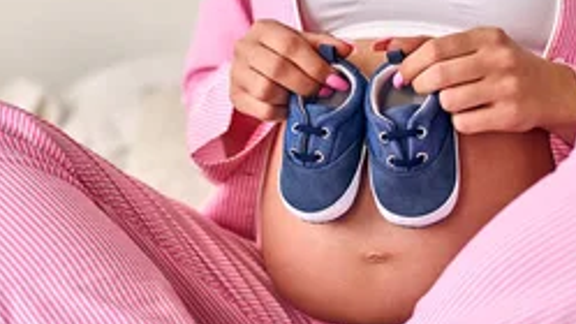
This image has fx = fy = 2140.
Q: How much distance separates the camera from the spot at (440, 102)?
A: 1.41 m
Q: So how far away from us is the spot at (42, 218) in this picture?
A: 1.39 m
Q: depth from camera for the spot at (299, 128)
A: 1.45 m
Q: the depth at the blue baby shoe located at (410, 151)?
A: 1.42 m
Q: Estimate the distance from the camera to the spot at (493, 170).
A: 1.47 m
